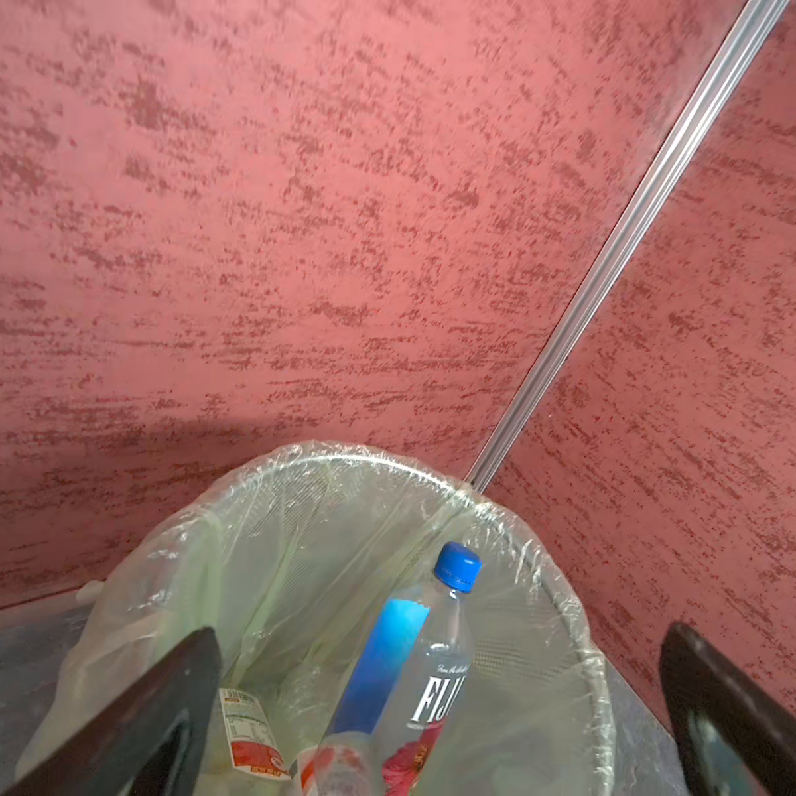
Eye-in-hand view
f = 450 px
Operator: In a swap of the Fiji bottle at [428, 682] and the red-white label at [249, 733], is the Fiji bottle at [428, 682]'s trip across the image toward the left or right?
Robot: left
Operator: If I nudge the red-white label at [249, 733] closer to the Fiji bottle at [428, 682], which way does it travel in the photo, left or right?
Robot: right
